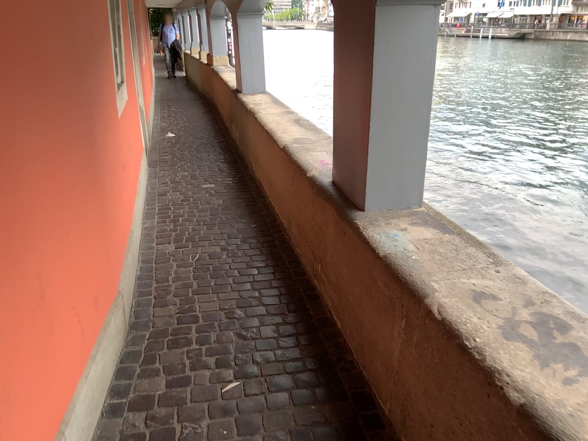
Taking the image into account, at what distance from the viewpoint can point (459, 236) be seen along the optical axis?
6.31ft

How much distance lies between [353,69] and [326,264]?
0.96 meters

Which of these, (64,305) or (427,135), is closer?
(64,305)

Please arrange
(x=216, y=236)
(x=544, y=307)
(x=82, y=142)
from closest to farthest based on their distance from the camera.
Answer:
(x=544, y=307), (x=82, y=142), (x=216, y=236)

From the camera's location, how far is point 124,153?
2834mm

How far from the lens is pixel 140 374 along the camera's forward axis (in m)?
2.03

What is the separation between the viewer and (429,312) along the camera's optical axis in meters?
1.44

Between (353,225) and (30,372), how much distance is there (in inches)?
50.6

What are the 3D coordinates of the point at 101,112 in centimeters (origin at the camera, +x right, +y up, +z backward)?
(-82, 47, -214)

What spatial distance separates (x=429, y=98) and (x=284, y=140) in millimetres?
1519

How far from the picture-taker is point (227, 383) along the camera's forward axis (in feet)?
6.50

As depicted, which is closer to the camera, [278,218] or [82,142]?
[82,142]

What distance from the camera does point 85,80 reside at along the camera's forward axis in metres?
1.84

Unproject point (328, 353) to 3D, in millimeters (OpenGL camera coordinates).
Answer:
(175, -590, -2170)

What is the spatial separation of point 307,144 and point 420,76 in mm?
1383

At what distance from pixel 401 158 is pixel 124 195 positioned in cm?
153

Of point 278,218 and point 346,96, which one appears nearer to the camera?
point 346,96

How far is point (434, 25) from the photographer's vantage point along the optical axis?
191 centimetres

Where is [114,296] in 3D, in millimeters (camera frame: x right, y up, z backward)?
(-766, -332, -2152)

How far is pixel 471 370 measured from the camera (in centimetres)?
124

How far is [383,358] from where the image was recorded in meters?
1.81

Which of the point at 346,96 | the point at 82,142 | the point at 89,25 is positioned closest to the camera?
the point at 82,142

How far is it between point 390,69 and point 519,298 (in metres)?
1.00
